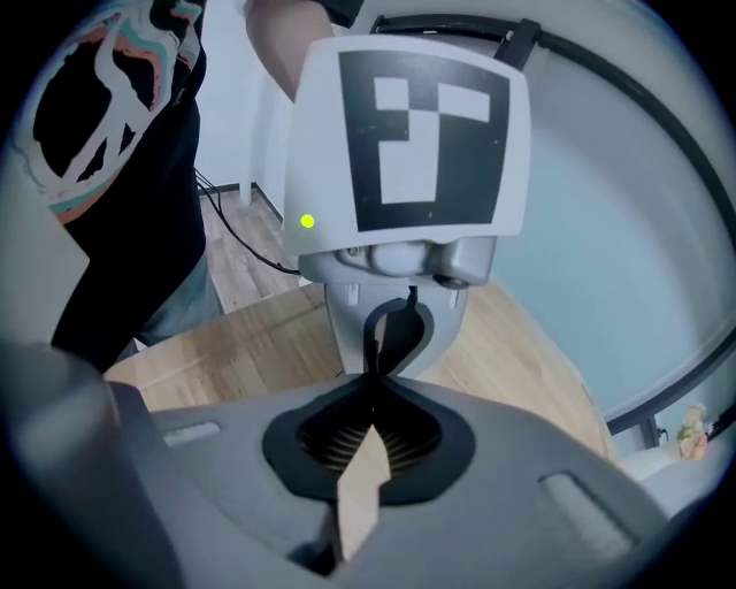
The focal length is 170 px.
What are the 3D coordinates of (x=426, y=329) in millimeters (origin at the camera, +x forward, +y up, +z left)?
(127, -30, -42)

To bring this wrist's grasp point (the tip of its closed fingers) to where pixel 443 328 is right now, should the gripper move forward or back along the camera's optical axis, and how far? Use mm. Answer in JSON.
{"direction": "forward", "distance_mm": 20}

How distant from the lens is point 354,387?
7.4 centimetres

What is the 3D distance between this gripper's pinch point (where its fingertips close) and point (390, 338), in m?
0.050

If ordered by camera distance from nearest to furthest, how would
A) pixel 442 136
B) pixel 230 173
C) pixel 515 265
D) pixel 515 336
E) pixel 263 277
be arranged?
pixel 442 136 < pixel 515 336 < pixel 515 265 < pixel 263 277 < pixel 230 173

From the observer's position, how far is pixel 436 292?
11.9 cm

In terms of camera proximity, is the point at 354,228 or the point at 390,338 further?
the point at 390,338

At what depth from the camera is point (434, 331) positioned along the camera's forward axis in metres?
0.126

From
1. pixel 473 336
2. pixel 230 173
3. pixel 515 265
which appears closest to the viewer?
pixel 473 336

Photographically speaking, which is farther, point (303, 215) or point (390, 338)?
point (390, 338)

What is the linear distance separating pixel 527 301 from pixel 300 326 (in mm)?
959

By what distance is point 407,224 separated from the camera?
2.63 inches

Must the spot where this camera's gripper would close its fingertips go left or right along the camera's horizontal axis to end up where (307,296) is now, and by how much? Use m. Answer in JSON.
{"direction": "left", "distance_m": 0.067}

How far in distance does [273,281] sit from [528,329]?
1.358 m

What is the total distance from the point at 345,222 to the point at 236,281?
1316 mm

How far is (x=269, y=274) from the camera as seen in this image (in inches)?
45.41

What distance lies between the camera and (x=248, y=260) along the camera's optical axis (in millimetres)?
1153

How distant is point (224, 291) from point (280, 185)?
1.199 meters

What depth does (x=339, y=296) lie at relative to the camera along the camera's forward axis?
0.115m

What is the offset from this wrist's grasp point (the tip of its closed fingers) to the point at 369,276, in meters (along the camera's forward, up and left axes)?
(0.003, 0.062, -0.006)

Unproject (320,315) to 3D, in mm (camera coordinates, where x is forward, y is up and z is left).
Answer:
(184, -28, 56)

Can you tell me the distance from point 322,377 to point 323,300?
87 mm

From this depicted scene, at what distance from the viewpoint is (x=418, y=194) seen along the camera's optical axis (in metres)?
0.060

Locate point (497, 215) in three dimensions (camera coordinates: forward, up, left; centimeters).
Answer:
(6.7, 3.5, -5.8)

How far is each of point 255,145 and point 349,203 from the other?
8.312ft

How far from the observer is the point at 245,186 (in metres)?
1.542

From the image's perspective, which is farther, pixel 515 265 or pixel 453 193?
pixel 515 265
